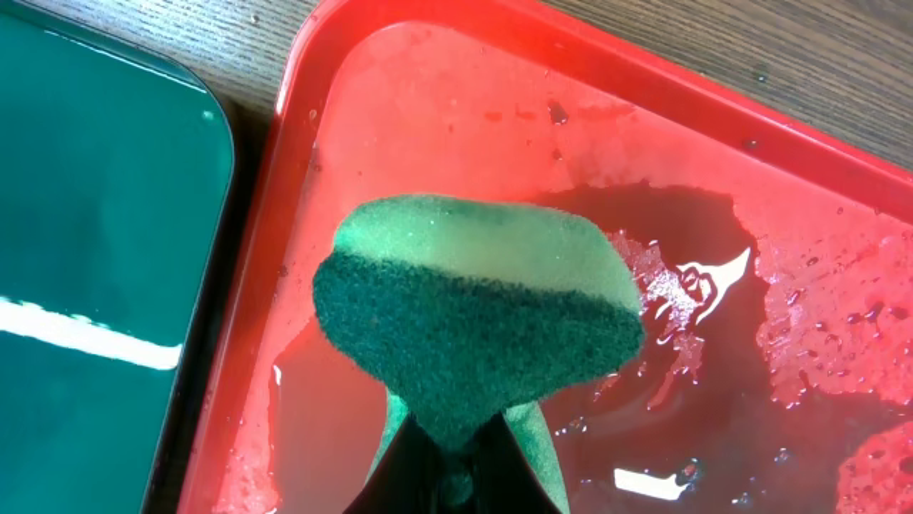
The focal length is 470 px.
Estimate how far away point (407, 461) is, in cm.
6.7
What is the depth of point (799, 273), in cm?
21.4
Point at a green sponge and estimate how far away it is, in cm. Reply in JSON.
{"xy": [471, 321], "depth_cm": 7.2}
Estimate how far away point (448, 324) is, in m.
0.07
